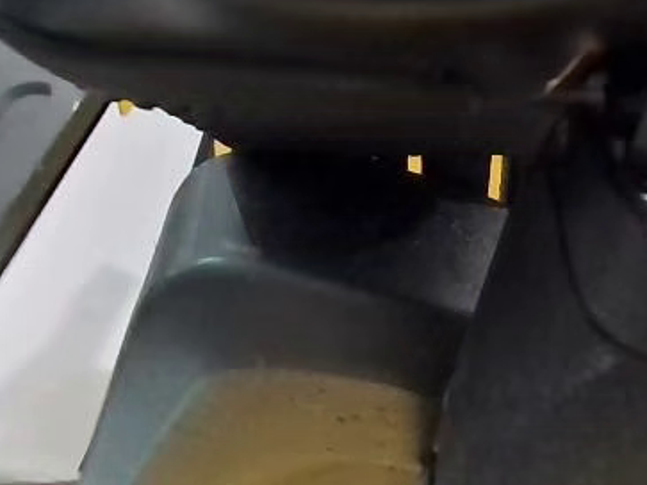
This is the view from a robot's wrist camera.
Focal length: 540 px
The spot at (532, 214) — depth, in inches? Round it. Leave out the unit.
3
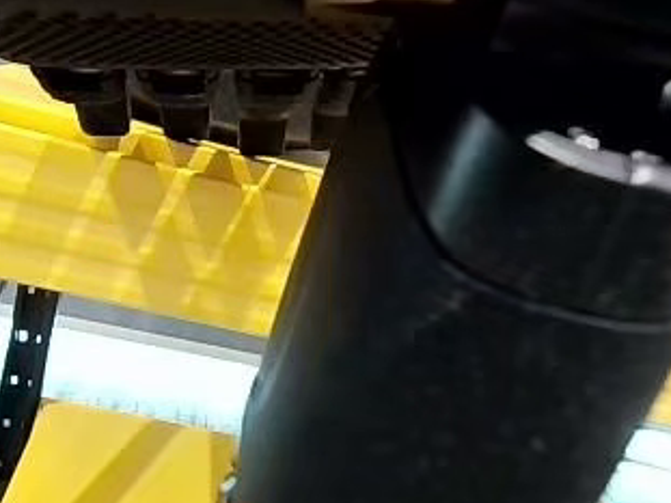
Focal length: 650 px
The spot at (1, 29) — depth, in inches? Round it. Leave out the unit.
3
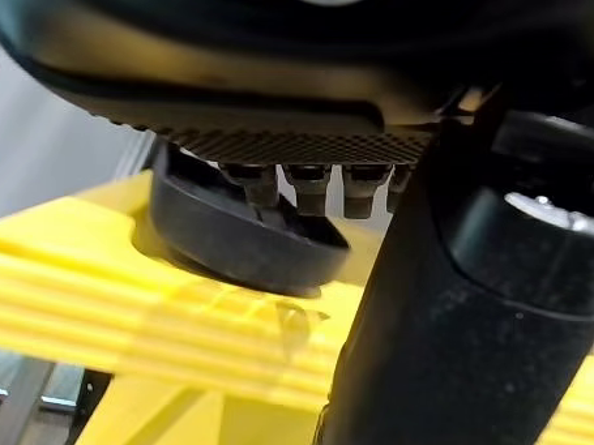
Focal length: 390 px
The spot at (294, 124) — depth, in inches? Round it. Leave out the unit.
3
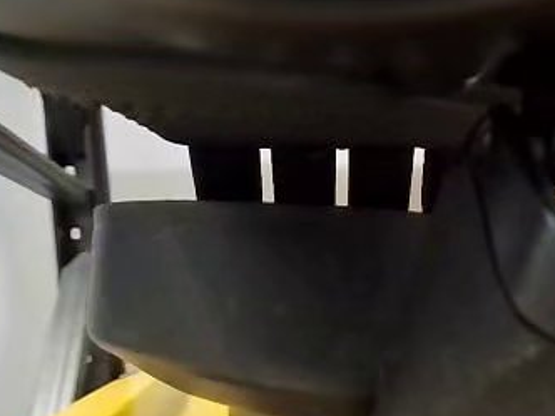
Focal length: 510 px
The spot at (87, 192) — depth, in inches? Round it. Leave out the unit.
23
